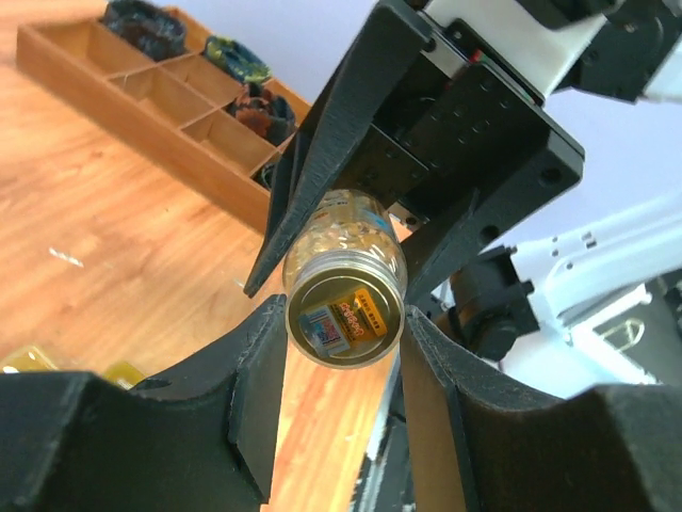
1. What distance is the brown wooden compartment tray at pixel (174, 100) from the robot's fingertips?
about 44.8 cm
